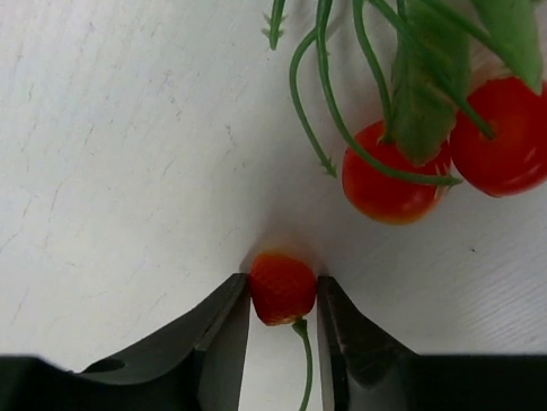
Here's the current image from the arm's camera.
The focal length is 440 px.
> Range to the berry at x=282, y=286?
134mm
> how far is it the berry at x=282, y=286 to the tabletop at x=82, y=130
70mm
> Check if the spot at x=453, y=32 is closer to camera than the spot at x=228, y=88. True or false?
True
> Which is the more distant of the spot at x=29, y=2 and the spot at x=14, y=172?
The spot at x=14, y=172
> What's the camera's distance to the tabletop at x=82, y=130?
121mm
> The spot at x=364, y=70 and the spot at x=231, y=303: which is further from the camera?
The spot at x=231, y=303
> Please report the distance between the lens and the spot at x=89, y=72.
110mm
